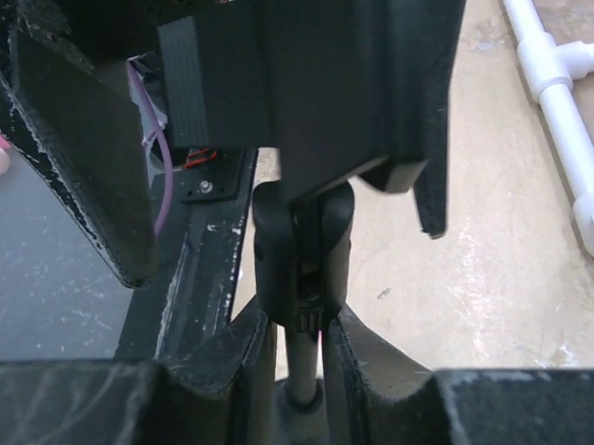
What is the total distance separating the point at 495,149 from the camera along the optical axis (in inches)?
16.01

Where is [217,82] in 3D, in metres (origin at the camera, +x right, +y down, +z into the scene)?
(-0.018, -0.031, 0.099)

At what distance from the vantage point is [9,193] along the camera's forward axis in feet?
2.020

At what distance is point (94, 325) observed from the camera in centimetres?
45.0

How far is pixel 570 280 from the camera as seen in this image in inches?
12.92

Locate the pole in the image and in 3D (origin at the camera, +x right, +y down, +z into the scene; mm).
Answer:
(301, 363), at (1, 40, 127)

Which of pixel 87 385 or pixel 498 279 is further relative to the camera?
pixel 498 279

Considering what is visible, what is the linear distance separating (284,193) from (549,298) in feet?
1.015

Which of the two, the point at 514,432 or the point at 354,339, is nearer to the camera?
the point at 514,432

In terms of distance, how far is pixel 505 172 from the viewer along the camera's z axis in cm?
39.1

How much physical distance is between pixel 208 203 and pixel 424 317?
0.850ft

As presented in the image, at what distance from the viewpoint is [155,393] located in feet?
0.108

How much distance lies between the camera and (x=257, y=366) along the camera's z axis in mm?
81

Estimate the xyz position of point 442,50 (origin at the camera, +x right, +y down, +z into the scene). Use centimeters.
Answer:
(2.9, -3.4, 8.6)

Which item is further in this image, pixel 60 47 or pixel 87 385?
pixel 60 47

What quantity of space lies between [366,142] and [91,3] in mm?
96

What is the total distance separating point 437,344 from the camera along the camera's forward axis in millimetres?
337

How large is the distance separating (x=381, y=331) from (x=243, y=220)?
0.610 feet
